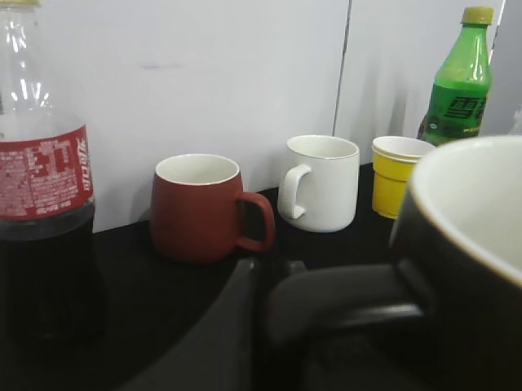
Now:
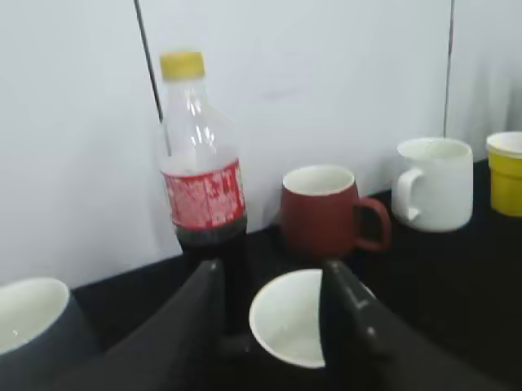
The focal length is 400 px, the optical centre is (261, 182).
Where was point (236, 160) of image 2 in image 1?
[80, 129]
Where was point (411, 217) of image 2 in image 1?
[296, 216]
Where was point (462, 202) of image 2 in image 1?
[347, 202]
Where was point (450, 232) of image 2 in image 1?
[333, 232]
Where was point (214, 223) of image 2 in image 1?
[39, 211]
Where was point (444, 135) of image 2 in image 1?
[333, 134]
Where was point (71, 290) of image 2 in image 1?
out of view
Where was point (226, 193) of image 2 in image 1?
[60, 171]
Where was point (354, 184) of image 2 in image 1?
[238, 176]
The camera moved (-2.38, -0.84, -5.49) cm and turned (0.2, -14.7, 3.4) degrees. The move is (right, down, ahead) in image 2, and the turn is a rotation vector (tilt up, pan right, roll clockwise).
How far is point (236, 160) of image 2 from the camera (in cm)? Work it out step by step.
Match in image 1: (80, 129)
Lens distortion: small
With the camera's turn undone = (80, 129) rotated by (-0.2, 14.7, -3.4) degrees = (191, 142)
Parallax in x = 191 - 236 = -45 px
Pixels from centre = 191 - 261 = -70 px
Depth = (focal length * move right - pixels from centre * move ahead) / parallax = (400 * (-2.38) - (-70) * (-5.49)) / (-45) = (-952 - 384.3) / (-45) = -1336.3 / (-45) = 29.7 cm
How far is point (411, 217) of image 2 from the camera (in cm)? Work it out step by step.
Match in image 1: (296, 216)
Lens distortion: small
With the camera's turn undone = (296, 216) rotated by (-0.2, 14.7, -3.4) degrees = (406, 214)
Parallax in x = 406 - 411 = -5 px, too small to triangulate
Depth ~ 44.5 cm
